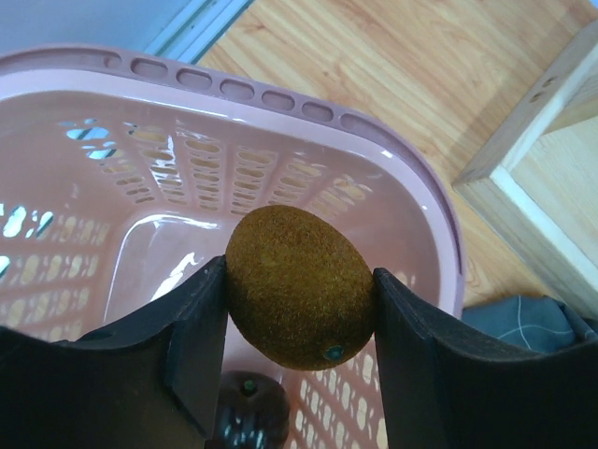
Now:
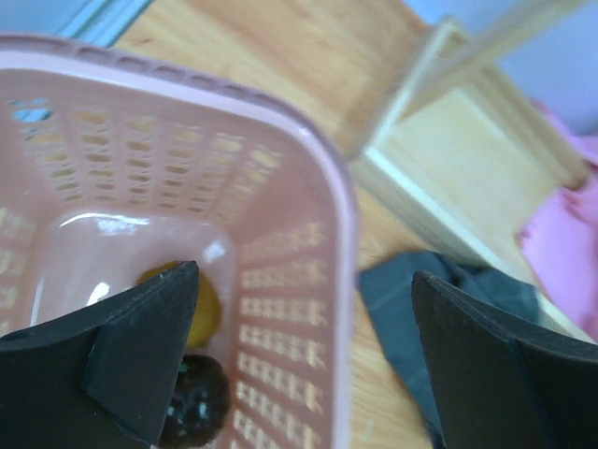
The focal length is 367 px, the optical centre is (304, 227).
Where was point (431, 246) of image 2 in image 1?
[555, 293]
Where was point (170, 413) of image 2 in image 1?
[227, 433]
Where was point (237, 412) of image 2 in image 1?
[294, 442]
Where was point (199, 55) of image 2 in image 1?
[313, 44]
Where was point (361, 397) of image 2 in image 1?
hidden
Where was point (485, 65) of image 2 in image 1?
out of view
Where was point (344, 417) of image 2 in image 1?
out of view
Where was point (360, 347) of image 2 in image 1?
hidden
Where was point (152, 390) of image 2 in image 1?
on the gripper
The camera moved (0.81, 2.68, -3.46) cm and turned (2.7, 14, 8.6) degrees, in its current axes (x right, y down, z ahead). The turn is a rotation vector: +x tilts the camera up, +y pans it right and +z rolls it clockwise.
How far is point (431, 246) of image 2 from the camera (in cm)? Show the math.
In image 1: (555, 293)
Lens distortion: small
With the camera's turn undone = (555, 293) rotated by (-2.7, -14, -8.6) degrees = (449, 274)
Disparity in y = 274 − 246 = 28 px
Pixels from centre = 274 − 227 = 47 px
Depth = (focal length × move down − pixels from centre × move ahead) / disparity = (367 × 2.68 − 47 × (-3.46)) / 28 = (983.56 − (-162.62)) / 28 = 1146.18 / 28 = 40.9 cm
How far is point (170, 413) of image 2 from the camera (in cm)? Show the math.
In image 1: (227, 433)
Lens distortion: small
With the camera's turn undone = (227, 433) rotated by (-2.7, -14, -8.6) degrees = (161, 491)
Disparity in y = 491 − 413 = 78 px
Pixels from centre = 491 − 227 = 264 px
Depth = (focal length × move down − pixels from centre × move ahead) / disparity = (367 × 2.68 − 264 × (-3.46)) / 78 = (983.56 − (-913.44)) / 78 = 1897 / 78 = 24.3 cm
